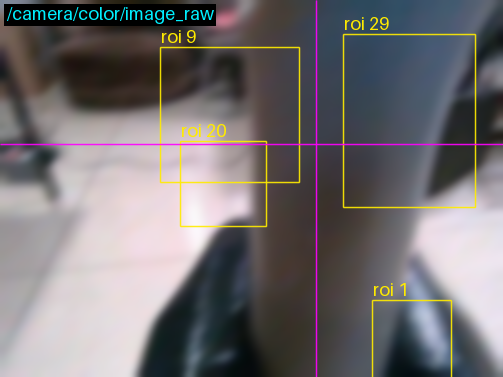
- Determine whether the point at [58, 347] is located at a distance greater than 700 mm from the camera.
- Yes.
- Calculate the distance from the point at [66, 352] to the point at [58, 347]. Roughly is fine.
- 29 mm.
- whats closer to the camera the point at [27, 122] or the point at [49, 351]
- The point at [49, 351].
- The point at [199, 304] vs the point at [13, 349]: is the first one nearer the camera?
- Yes.
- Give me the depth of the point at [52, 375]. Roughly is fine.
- 870 mm.
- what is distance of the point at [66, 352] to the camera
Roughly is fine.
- 914 mm.
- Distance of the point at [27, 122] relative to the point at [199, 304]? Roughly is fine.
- 1440 mm.
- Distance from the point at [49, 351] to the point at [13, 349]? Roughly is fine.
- 82 mm.
